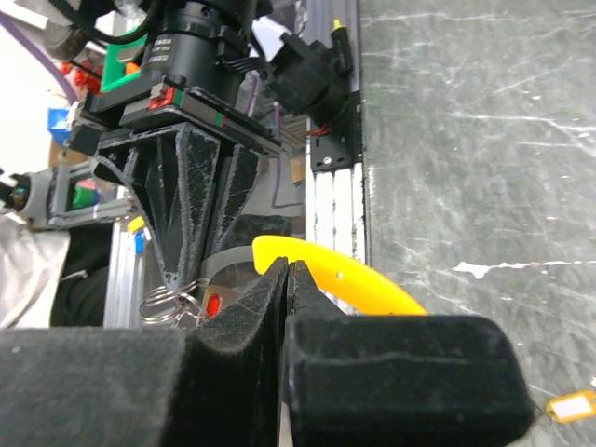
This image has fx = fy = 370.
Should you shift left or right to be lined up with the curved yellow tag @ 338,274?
The answer is right.
